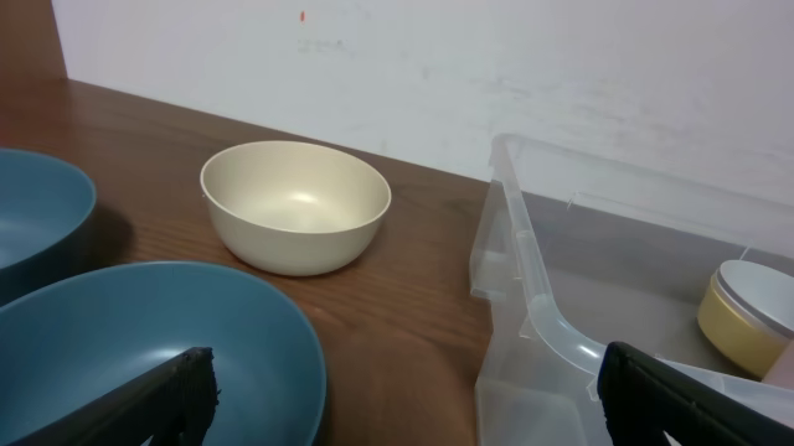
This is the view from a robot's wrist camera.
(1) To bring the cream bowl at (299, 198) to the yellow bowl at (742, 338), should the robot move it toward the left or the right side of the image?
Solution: right
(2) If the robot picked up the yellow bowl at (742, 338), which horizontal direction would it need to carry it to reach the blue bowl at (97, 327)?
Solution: left
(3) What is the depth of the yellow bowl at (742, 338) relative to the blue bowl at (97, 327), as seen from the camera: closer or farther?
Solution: farther
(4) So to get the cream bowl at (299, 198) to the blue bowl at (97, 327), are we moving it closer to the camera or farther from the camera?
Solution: closer
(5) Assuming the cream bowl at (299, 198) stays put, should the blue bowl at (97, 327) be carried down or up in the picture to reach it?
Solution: up
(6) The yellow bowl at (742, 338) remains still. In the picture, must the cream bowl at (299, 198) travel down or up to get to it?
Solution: down
